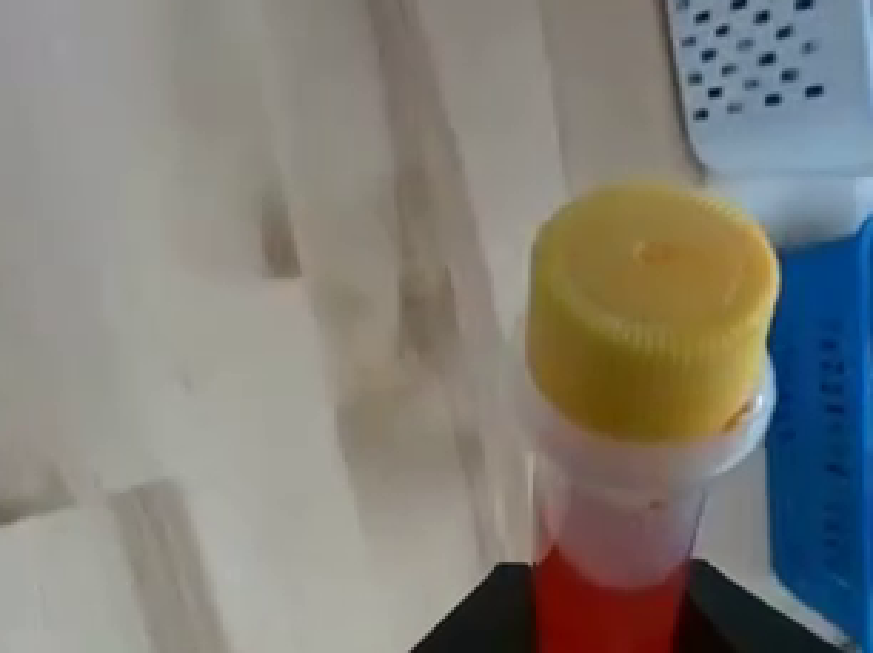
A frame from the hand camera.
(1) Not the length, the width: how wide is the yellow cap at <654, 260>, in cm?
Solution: ~1.5 cm.
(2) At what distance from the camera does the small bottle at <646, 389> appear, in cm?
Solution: ~5.8 cm.
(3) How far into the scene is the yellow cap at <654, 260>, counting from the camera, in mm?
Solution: ~59 mm.
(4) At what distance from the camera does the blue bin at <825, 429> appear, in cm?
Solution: ~31.3 cm.
